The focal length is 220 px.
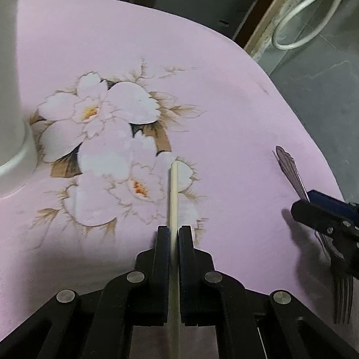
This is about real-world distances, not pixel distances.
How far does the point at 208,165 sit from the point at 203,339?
12.7 centimetres

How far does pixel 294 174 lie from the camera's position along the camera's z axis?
7.92 inches

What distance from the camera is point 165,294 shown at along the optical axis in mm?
74

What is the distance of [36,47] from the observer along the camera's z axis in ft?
0.563

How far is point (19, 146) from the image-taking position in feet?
0.342

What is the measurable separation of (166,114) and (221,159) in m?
0.060

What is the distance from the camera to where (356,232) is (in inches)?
4.50

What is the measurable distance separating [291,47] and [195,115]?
0.707 m

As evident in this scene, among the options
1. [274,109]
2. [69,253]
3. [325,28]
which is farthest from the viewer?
[325,28]

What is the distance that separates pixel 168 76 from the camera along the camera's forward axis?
21.9 centimetres

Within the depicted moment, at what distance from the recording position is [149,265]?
0.088 metres

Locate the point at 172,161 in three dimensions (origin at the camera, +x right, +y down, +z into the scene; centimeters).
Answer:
(-0.5, -1.3, 16.5)

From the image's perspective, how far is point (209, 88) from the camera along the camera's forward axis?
236 mm

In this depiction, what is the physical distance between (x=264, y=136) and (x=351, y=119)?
563 mm

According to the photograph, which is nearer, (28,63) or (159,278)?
(159,278)

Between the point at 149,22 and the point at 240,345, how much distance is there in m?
0.379

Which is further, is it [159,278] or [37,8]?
[37,8]

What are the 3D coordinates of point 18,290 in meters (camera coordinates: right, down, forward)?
(-0.083, 0.059, 0.083)

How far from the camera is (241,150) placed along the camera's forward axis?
0.201m

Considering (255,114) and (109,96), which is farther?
(255,114)

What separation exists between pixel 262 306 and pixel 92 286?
83 mm

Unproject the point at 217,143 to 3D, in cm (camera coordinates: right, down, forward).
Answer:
(3.4, -3.2, 19.5)

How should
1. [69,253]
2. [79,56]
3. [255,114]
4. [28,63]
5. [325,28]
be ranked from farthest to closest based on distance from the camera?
1. [325,28]
2. [255,114]
3. [79,56]
4. [28,63]
5. [69,253]
